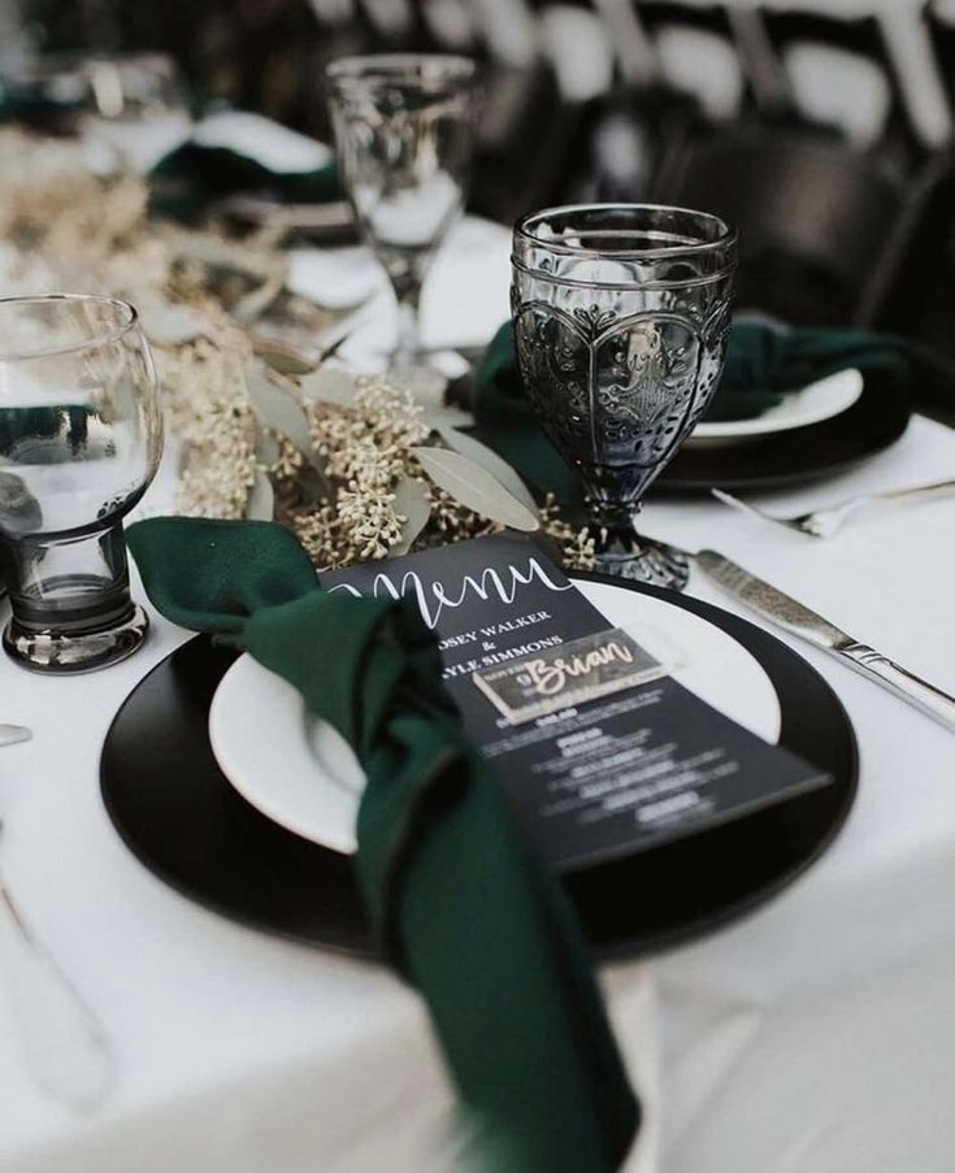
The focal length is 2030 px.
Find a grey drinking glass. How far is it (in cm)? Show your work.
Position in the image: (623, 352)
Edges: (620, 204), (625, 576)
Size in the image = sqrt((625 - 620)^2 + (576 - 204)^2) = 372 px
Physical size: about 18.0 cm
Depth = focal length * physical size / size in the image = 2030 * 18.0 / 372 = 98.2 cm
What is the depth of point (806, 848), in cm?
78.2
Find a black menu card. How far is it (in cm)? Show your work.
Position in the image: (578, 706)
Edges: (380, 561), (726, 819)
Size in the image = sqrt((726 - 380)^2 + (819 - 561)^2) = 432 px
Physical size: about 17.8 cm
Depth = focal length * physical size / size in the image = 2030 * 17.8 / 432 = 83.6 cm
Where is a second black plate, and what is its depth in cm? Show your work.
Position in the image: (797, 447)
Edges: (651, 491), (908, 411)
Size in the image = sqrt((908 - 651)^2 + (491 - 411)^2) = 269 px
Physical size: about 15.4 cm
Depth = focal length * physical size / size in the image = 2030 * 15.4 / 269 = 116.2 cm
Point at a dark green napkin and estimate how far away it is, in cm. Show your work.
Position in the image: (228, 179)
Edges: (150, 179), (339, 182)
Size in the image = sqrt((339 - 150)^2 + (182 - 179)^2) = 189 px
Physical size: about 16.8 cm
Depth = focal length * physical size / size in the image = 2030 * 16.8 / 189 = 180.4 cm
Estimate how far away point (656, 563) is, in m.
1.043
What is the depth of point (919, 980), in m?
0.846
